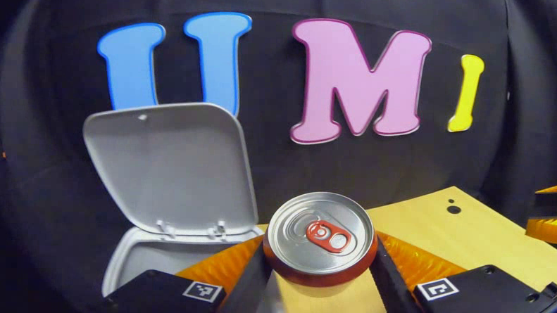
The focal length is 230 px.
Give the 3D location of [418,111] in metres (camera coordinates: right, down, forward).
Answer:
(0.368, -0.131, 0.502)

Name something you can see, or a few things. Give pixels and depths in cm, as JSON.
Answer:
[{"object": "bin lid", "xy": [170, 162], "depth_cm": 24.3}, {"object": "pop can", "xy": [321, 240], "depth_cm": 10.6}]

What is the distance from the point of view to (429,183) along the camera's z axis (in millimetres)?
667

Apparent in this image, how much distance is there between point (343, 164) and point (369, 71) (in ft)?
0.896

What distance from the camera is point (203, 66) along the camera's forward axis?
395mm

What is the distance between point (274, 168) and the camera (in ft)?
1.771

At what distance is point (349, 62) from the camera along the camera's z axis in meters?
0.419

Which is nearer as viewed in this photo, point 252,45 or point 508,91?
point 252,45

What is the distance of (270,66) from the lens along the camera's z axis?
41.2cm

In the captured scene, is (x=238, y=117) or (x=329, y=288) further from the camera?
(x=238, y=117)

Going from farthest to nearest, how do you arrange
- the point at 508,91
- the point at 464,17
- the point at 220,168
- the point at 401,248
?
the point at 508,91
the point at 464,17
the point at 220,168
the point at 401,248

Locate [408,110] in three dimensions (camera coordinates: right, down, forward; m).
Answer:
(0.329, -0.130, 0.492)

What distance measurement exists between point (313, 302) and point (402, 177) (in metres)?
0.491

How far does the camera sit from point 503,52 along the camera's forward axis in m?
0.417

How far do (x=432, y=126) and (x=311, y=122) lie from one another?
37.0 centimetres

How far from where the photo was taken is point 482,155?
644mm

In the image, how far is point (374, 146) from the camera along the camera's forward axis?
0.543m

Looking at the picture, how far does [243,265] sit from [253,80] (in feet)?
1.291
